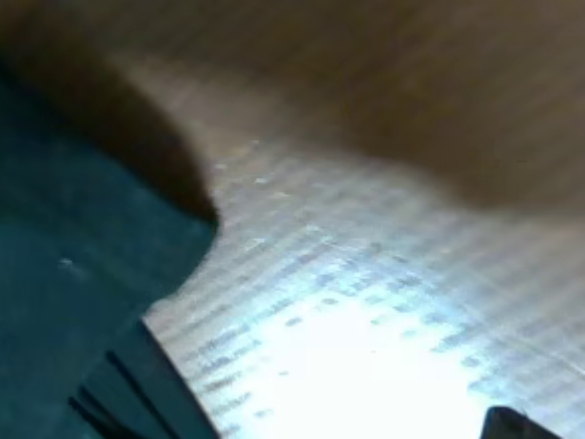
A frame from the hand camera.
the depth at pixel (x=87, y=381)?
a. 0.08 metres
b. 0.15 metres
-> b. 0.15 metres
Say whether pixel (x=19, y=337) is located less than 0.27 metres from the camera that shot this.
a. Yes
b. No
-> a. Yes
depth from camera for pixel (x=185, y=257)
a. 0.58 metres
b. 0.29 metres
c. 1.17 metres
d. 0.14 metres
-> d. 0.14 metres
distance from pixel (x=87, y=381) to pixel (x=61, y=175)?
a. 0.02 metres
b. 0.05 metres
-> b. 0.05 metres
